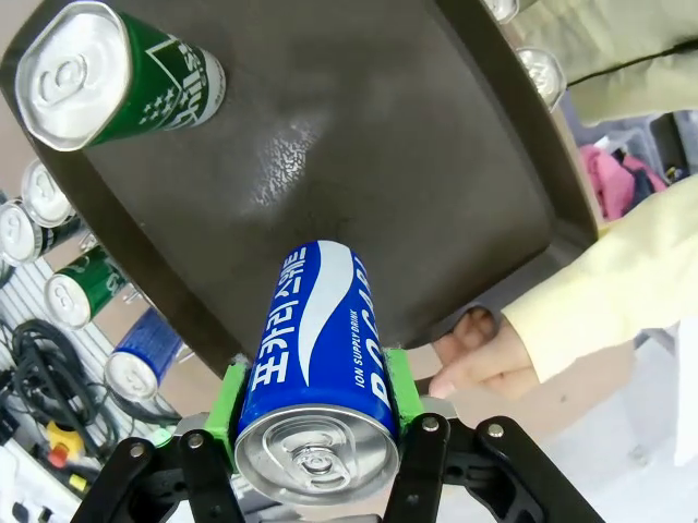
> How far off is the spot at column 169, row 465 from whoever took this picture, in m?
0.090m.
> Tell me the distance between the spot at column 169, row 465 and the spot at column 587, row 231. Give it in m.
0.303m.
> What distance separates the spot at column 70, row 209 from the camera, in m?
0.236m.
